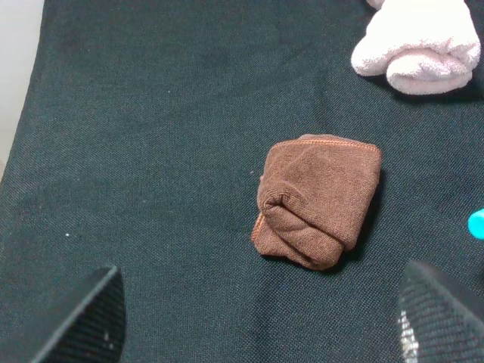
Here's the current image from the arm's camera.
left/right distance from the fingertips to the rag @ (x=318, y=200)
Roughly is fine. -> 5 cm to the right
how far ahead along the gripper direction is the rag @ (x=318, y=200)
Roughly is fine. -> 22 cm
